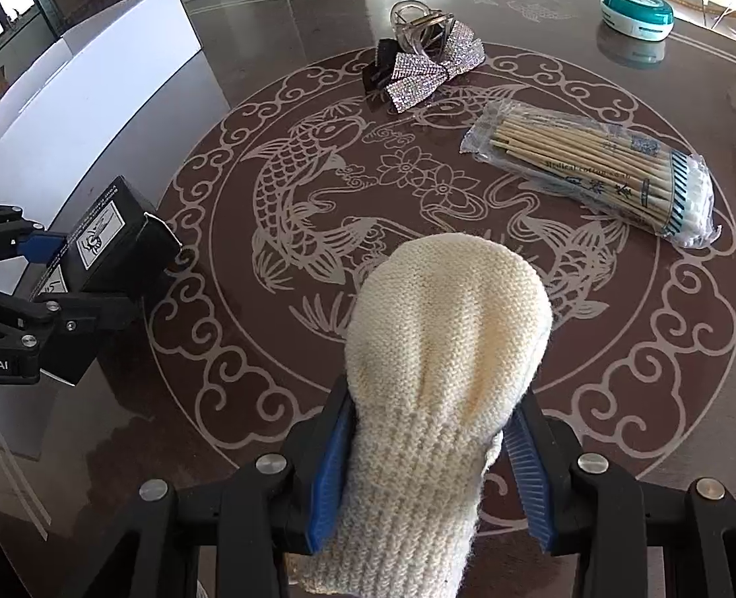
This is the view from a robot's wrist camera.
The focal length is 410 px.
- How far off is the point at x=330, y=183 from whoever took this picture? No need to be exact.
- About 23 centimeters
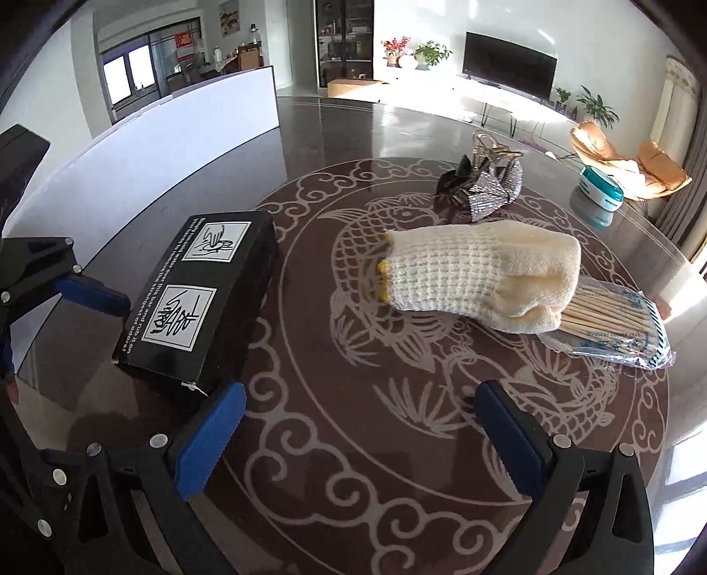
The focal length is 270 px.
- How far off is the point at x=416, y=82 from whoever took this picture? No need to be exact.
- About 204 centimeters
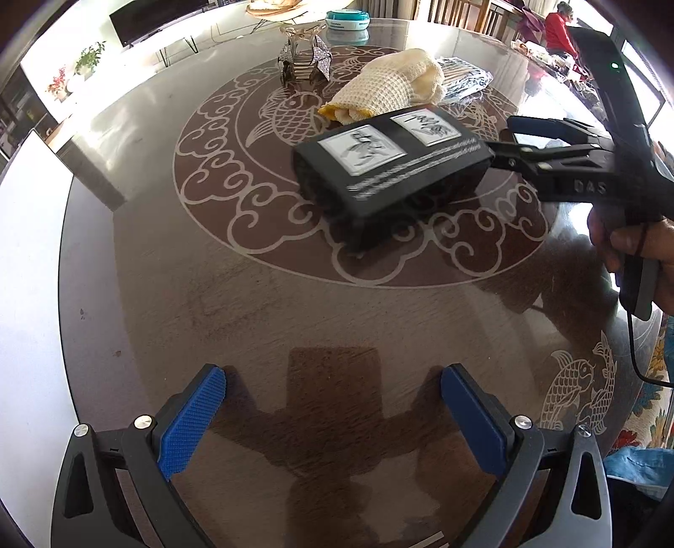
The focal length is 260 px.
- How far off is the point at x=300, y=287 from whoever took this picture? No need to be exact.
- About 13 centimeters
